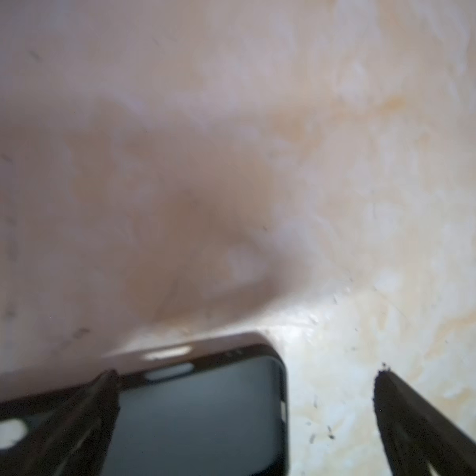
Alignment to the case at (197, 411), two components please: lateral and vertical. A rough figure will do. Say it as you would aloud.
left by twenty-one millimetres, down by thirty-seven millimetres
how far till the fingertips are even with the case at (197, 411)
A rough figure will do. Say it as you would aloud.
sixteen millimetres
